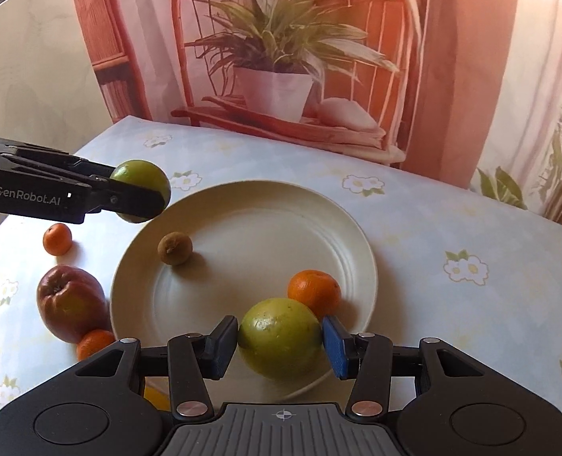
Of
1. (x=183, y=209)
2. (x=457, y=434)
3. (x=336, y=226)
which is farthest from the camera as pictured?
(x=183, y=209)

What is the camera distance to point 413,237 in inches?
9.79

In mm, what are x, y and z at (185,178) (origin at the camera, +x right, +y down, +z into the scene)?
(-111, -58, 333)

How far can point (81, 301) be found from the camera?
0.17 m

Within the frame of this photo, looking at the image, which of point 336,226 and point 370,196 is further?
point 370,196

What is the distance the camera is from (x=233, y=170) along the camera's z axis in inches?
13.26

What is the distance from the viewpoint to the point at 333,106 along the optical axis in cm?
40.5

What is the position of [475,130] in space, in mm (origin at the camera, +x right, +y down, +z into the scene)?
(263, -140, 328)

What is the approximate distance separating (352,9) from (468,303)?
35.1cm

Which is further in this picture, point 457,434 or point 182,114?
point 182,114

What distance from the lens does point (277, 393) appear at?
14.9 cm

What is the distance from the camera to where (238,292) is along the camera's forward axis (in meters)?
0.22

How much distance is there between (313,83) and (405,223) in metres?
0.25

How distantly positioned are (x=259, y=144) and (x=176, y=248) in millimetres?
205

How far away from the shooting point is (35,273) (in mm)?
251

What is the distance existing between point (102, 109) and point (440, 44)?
3.157 ft

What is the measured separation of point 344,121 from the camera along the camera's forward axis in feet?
1.36

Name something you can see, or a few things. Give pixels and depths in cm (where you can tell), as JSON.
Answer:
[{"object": "yellow-green round fruit", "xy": [279, 336], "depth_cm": 12.5}, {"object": "small tangerine", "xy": [57, 239], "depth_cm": 25.1}, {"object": "flowered tablecloth", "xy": [473, 233], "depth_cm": 24.7}, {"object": "yellow fruit", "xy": [155, 397]}, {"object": "small brown fruit", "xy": [175, 247], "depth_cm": 22.4}, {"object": "red apple", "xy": [70, 302], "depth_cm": 16.6}]
